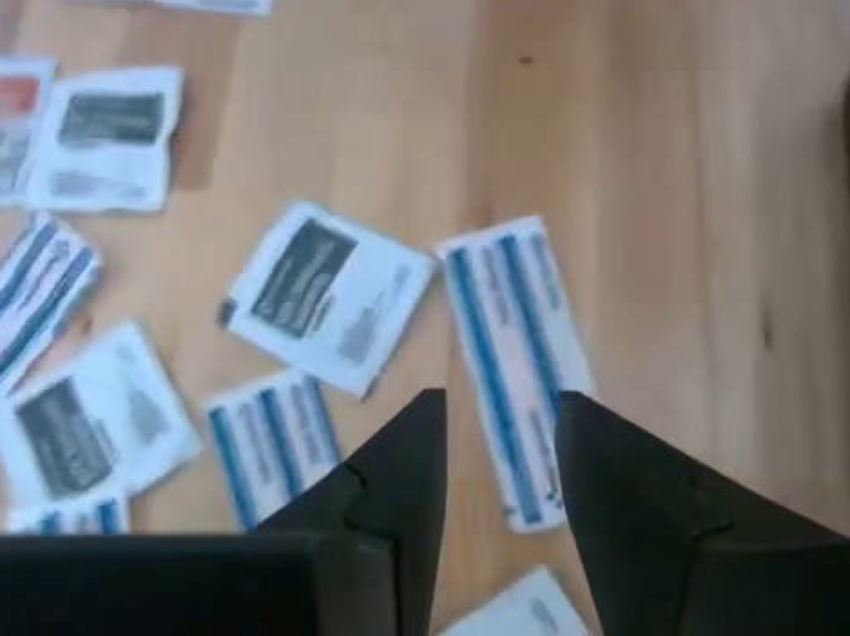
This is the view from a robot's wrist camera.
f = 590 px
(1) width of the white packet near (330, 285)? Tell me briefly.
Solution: My estimate is 6 cm.
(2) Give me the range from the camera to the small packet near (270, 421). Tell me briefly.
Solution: The camera is 18 cm from the small packet near (270, 421).
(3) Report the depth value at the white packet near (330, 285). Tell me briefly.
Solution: Its depth is about 19 cm.
